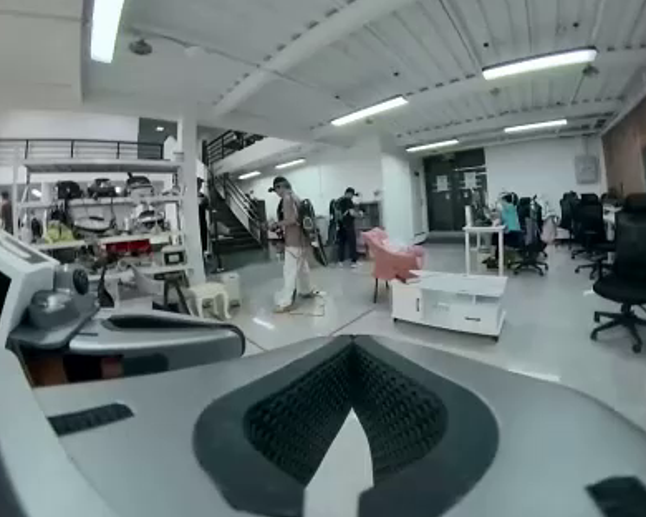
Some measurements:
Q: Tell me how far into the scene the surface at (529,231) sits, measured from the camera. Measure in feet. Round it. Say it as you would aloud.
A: Ten feet.
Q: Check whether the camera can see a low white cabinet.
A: Yes.
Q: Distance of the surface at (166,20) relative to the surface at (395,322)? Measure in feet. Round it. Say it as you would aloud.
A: Twelve feet.
